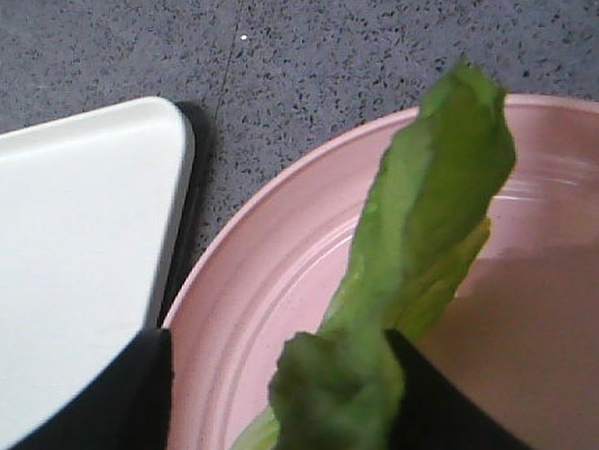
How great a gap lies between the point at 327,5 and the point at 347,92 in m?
0.051

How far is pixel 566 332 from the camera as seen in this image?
17.2 cm

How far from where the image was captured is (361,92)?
0.824 ft

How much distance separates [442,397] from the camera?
0.094 meters

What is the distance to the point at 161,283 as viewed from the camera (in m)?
0.255

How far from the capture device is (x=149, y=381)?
0.096 m

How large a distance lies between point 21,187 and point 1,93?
4.29 inches

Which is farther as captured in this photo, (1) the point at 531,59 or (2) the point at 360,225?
(1) the point at 531,59

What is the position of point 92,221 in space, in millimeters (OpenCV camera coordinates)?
(-97, -1, 301)

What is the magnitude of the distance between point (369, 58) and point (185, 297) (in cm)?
11.8

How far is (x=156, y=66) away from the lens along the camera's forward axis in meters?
0.335

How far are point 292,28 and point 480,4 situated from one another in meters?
0.086

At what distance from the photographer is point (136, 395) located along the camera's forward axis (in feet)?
0.294

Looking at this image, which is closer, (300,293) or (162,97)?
(300,293)

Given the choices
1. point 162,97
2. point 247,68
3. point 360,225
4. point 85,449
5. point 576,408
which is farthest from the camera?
point 162,97

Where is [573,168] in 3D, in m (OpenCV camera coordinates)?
(0.072, -0.015, 0.176)

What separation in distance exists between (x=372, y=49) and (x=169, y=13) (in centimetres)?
14.2

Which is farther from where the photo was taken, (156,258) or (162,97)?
(162,97)

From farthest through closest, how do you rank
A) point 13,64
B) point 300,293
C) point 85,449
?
1. point 13,64
2. point 300,293
3. point 85,449

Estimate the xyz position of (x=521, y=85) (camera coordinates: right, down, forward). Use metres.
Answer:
(0.071, -0.045, 0.214)

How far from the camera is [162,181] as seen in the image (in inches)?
11.02

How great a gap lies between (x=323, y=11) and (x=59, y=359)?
18.8cm

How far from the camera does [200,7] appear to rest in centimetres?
33.4
